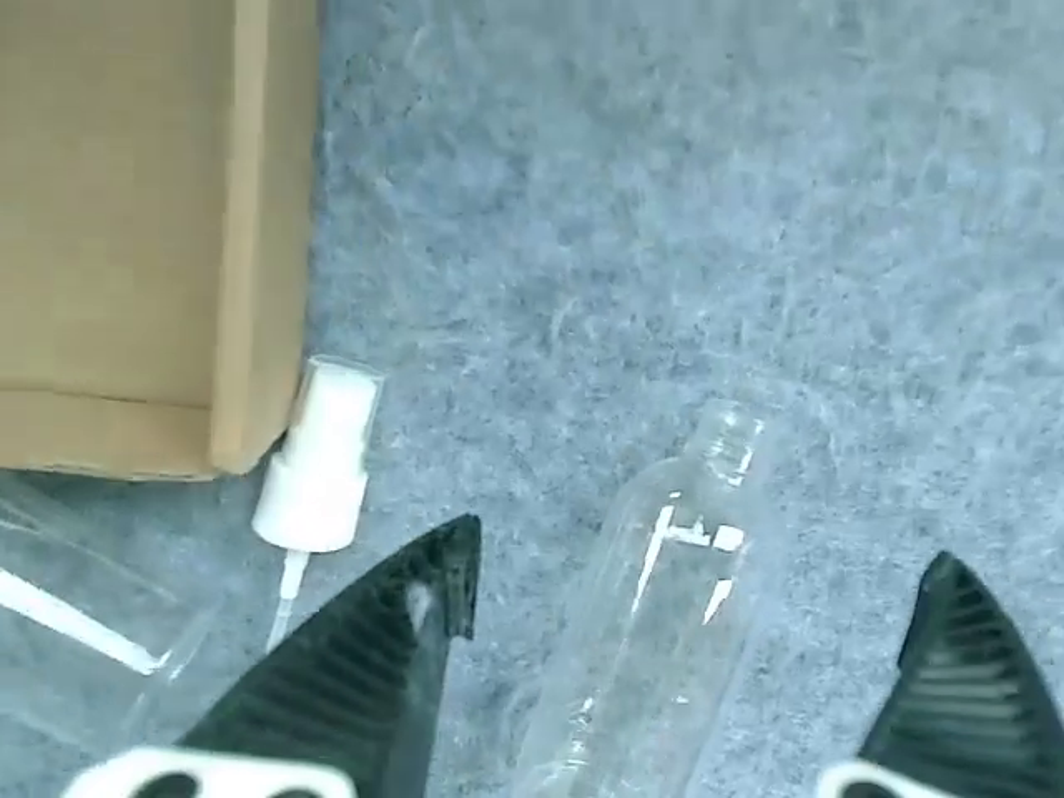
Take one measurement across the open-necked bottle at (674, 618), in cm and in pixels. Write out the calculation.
Actual size ≈ 4.8 cm
Endpoints: (572, 583), (744, 643)
Size in pixels = √((744 − 572)² + (643 − 583)²) = 182 px
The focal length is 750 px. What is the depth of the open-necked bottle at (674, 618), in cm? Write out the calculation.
Distance from the camera = focal length × actual size ÷ size in pixels = 750 × 4.8 ÷ 182 = 19.8 cm
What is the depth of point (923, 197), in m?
0.172
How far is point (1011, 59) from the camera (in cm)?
16.6
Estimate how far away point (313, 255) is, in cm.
17.1
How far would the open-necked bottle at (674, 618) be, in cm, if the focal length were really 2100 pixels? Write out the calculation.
Distance from the camera = focal length × actual size ÷ size in pixels = 2100 × 4.8 ÷ 182 = 55.4 cm
